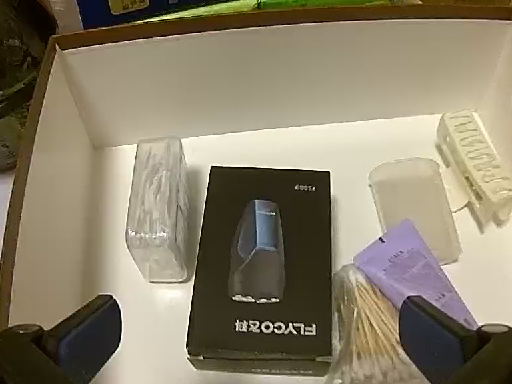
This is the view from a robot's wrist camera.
Query: If the robot picked up the black shaver carton at (265, 271), which horizontal direction would it need to carry it to reach the box at (505, 78)?
(A) left
(B) right
Result: (B) right
Query: With the box at (505, 78) as the fixed target, is the white clip moved down or up in the image?
(A) down
(B) up
Result: (B) up
Query: To get to the wrapped pack in this view, which way must the box at (505, 78) slide, left or right?
(A) left
(B) right
Result: (A) left
Query: In terms of the image's left and right, which way does the box at (505, 78) go to reach the purple tube?
(A) left
(B) right
Result: (A) left
Query: To get the wrapped pack over to the white clip, would it have to go right or left in the image?
(A) right
(B) left
Result: (A) right
Query: Does the black shaver carton at (265, 271) come in narrower than 200 mm?
(A) No
(B) Yes
Result: (B) Yes
